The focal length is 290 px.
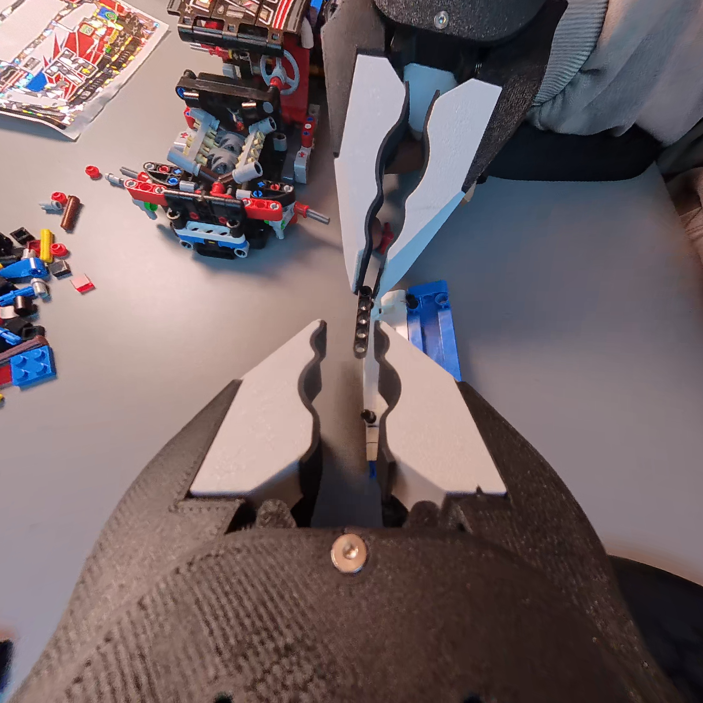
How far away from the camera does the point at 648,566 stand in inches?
5.22

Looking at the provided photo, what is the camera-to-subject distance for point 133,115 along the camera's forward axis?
0.225 meters

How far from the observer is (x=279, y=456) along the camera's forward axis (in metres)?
0.071

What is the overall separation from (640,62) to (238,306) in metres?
0.291

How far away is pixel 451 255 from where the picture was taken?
203mm

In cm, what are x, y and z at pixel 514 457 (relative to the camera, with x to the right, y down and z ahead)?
(3.9, 2.6, 7.1)

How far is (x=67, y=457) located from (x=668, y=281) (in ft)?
1.246

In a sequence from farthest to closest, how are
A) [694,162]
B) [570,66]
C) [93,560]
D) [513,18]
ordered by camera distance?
[694,162] > [570,66] > [513,18] > [93,560]

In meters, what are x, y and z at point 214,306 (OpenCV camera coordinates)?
(-0.080, -0.026, 0.172)

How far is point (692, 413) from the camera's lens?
0.571ft

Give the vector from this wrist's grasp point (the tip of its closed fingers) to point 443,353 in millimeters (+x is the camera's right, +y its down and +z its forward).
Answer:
(49, 16, 6)

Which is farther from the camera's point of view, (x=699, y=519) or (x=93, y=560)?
(x=699, y=519)

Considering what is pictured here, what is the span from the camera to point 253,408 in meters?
0.084

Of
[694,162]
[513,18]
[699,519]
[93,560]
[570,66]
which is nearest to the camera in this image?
[93,560]

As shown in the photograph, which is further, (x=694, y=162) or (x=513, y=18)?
(x=694, y=162)

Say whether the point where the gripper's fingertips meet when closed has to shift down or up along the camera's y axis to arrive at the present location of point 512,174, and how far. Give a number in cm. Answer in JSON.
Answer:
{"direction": "up", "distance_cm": 12.7}

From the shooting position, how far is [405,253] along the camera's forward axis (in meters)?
0.146

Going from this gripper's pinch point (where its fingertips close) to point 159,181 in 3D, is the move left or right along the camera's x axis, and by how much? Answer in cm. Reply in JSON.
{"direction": "left", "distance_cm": 10.9}

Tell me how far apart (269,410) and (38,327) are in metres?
0.160

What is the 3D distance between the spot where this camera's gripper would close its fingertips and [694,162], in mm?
343

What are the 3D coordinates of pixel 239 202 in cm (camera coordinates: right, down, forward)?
(-6.0, -8.0, 15.7)

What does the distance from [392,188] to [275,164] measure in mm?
86

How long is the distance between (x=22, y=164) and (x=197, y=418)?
256 millimetres

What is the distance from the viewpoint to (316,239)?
0.198 m

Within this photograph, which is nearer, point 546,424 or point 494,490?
point 494,490

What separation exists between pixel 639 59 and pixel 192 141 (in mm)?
277

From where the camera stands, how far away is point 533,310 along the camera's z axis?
192 millimetres
